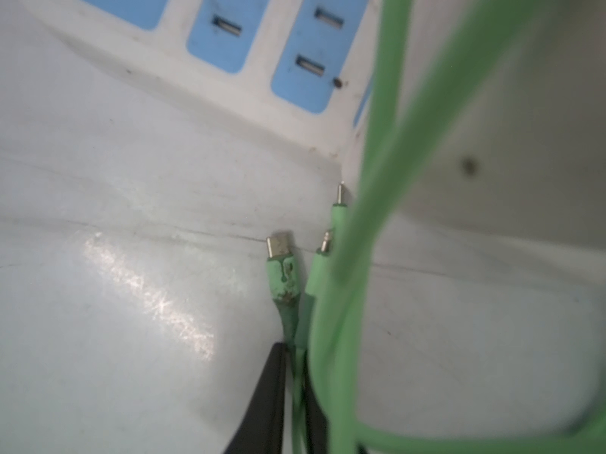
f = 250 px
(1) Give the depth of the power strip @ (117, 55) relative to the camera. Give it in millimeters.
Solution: 64 millimeters
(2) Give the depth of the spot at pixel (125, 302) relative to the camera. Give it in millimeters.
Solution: 94 millimeters
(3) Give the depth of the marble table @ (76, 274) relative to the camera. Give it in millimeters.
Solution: 91 millimeters
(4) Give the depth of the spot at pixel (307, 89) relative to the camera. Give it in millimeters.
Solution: 66 millimeters
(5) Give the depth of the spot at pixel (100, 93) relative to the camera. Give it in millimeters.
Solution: 87 millimeters
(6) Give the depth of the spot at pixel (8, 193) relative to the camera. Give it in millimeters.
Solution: 88 millimeters
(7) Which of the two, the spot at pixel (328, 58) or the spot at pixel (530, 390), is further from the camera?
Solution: the spot at pixel (530, 390)
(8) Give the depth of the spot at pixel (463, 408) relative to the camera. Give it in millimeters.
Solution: 105 millimeters
